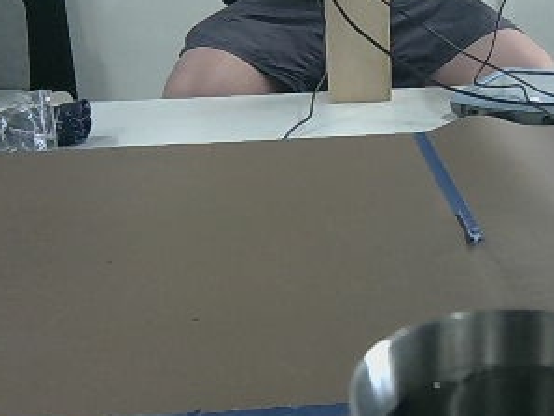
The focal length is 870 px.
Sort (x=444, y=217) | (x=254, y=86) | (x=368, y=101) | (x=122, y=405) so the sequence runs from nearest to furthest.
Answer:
1. (x=122, y=405)
2. (x=444, y=217)
3. (x=368, y=101)
4. (x=254, y=86)

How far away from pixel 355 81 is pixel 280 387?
3.223 ft

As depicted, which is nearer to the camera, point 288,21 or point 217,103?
point 217,103

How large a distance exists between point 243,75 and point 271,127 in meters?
0.325

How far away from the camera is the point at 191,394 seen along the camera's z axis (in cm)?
34.1

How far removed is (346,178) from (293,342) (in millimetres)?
235

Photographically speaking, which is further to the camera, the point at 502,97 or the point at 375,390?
the point at 502,97

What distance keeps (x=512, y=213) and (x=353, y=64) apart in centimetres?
80.0

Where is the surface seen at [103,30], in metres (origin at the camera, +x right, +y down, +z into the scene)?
(-0.484, -0.500, 2.508)

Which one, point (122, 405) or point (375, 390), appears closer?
point (375, 390)

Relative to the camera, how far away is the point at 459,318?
0.126 m

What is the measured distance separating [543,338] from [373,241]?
353mm

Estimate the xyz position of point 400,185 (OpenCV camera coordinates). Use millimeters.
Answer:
(81, -15, 567)

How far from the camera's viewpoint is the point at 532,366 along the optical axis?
12.4cm

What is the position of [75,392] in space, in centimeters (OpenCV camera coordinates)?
(-7.8, 7.2, 35.0)

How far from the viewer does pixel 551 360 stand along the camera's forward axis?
0.404ft

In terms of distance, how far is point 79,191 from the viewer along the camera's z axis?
1.981 feet

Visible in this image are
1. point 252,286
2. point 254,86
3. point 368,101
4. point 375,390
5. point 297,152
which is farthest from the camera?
point 254,86

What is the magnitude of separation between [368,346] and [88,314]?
13.6 cm

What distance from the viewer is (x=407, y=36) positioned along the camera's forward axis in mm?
1545

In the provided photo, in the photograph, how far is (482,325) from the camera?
0.126 meters

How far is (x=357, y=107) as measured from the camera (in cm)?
126.0

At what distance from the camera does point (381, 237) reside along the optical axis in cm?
48.2
